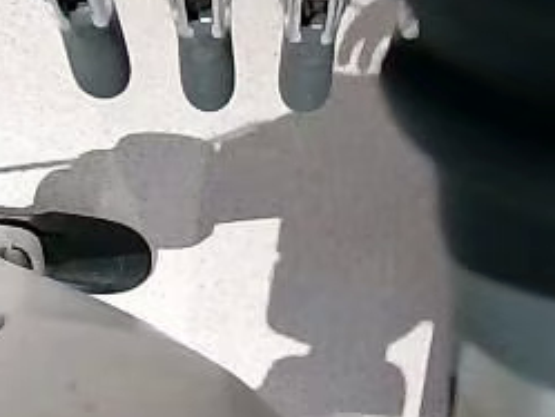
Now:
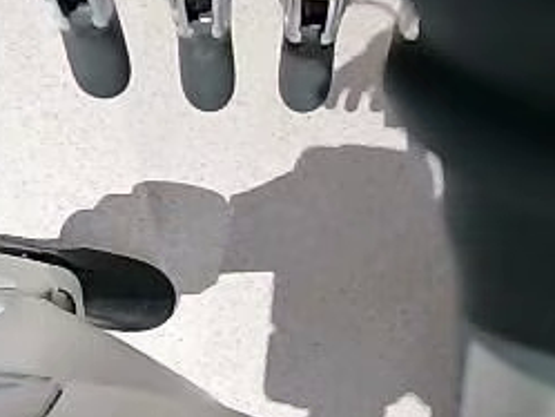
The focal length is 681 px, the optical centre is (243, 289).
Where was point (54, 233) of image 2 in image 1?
[27, 201]
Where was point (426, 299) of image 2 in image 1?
[416, 234]
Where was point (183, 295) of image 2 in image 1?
[163, 251]
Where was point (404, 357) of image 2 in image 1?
[397, 295]
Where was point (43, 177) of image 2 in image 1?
[4, 140]
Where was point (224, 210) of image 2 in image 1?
[197, 159]
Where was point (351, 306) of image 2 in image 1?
[338, 248]
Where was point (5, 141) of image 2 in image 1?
out of view
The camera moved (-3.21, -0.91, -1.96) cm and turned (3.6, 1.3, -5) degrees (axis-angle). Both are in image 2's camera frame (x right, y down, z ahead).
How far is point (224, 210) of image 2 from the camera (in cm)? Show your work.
Same point in image 1: (197, 159)
Lens distortion: small
With the camera's turn undone = (197, 159) rotated by (-3.6, -1.3, 5) degrees = (192, 199)
Disparity in x = 192 - 224 = -32 px
Pixels from centre = 192 - 243 = -51 px
Depth = (focal length * move right - pixels from centre * move ahead) / disparity = (681 * (-3.21) - (-51) * (-1.96)) / (-32) = (-2186.01 - 99.96) / (-32) = -2285.97 / (-32) = 71.4 cm
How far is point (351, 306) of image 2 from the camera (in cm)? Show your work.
Same point in image 1: (338, 248)
Lens distortion: small
With the camera's turn undone = (338, 248) rotated by (-3.6, -1.3, 5) degrees = (324, 299)
Disparity in x = 324 - 351 = -27 px
Pixels from centre = 324 - 243 = 81 px
Depth = (focal length * move right - pixels from centre * move ahead) / disparity = (681 * (-3.21) - 81 * (-1.96)) / (-27) = (-2186.01 - (-158.76)) / (-27) = -2027.25 / (-27) = 75.1 cm
